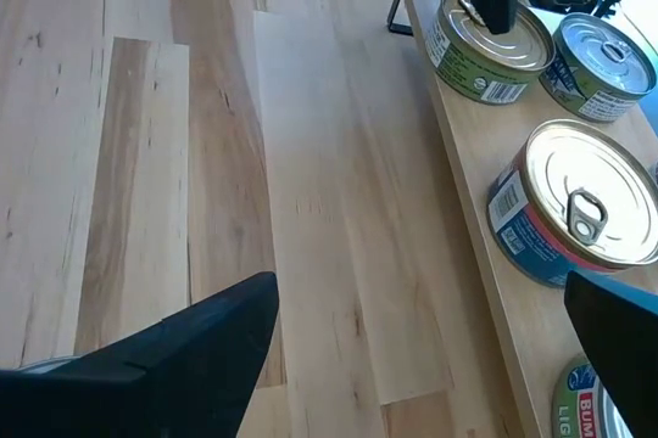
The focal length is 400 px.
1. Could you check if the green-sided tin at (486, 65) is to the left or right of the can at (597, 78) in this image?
left
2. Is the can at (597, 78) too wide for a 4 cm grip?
yes
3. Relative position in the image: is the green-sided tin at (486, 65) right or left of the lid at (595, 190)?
left
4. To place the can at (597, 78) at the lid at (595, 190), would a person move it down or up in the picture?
down
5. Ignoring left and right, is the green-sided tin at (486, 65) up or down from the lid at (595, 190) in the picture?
up
